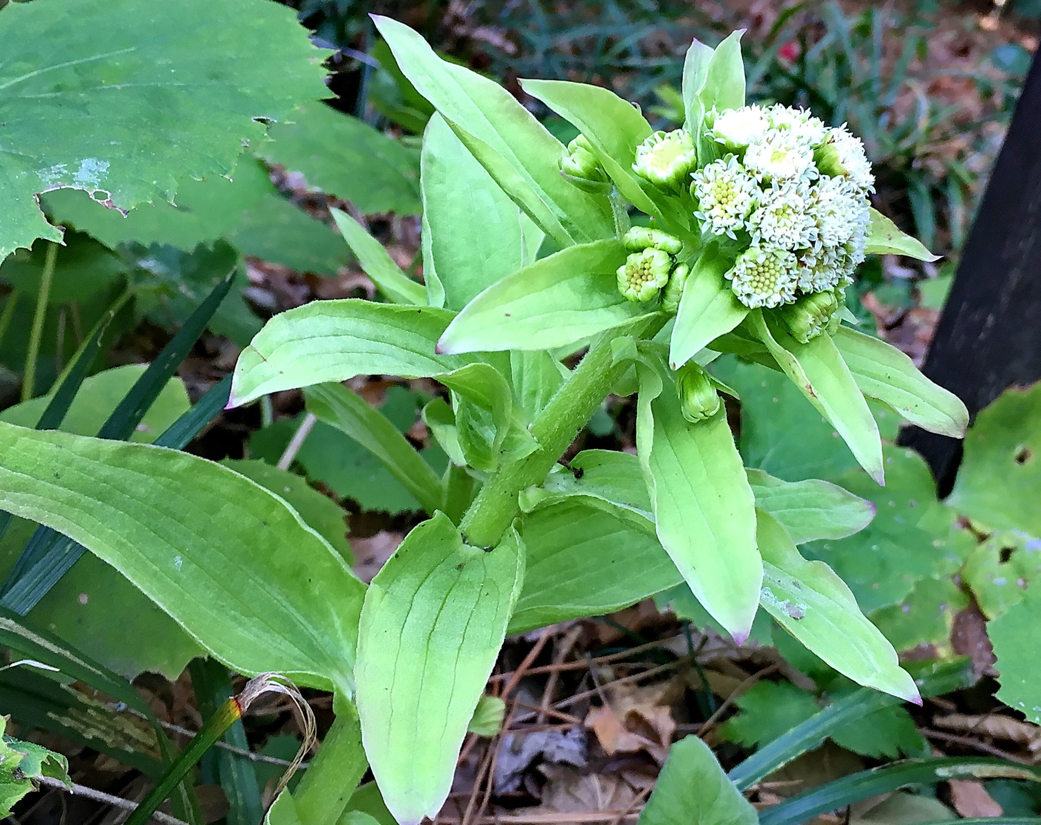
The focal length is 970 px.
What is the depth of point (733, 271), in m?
0.11
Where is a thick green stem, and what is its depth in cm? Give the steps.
Location: (549, 440)
Edges: (467, 542), (655, 318)
Size in the image = √((655 − 467)² + (542 − 318)²) = 292 px
True size ≈ 3.8 cm
Distance = focal length × true size / size in the image = 970 × 3.8 / 292 = 12.6 cm
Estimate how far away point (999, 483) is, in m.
0.20
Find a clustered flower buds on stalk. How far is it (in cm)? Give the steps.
Location: (766, 208)
Edges: (639, 146), (862, 258)
Size in the image = √((862 − 639)² + (258 − 146)²) = 250 px
True size ≈ 2.8 cm
Distance = focal length × true size / size in the image = 970 × 2.8 / 250 = 10.9 cm
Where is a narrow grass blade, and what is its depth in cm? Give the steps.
Location: (841, 717)
Edges: (729, 775), (964, 661)
Size in the image = √((964 − 729)² + (775 − 661)²) = 261 px
True size ≈ 4.0 cm
Distance = focal length × true size / size in the image = 970 × 4.0 / 261 = 14.9 cm
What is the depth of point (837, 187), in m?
0.11
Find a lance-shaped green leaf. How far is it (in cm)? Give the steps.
Location: (431, 656)
Edges: (397, 819), (456, 528)
Size in the image = √((456 − 397)² + (819 − 528)²) = 297 px
True size ≈ 3.5 cm
Distance = focal length × true size / size in the image = 970 × 3.5 / 297 = 11.4 cm
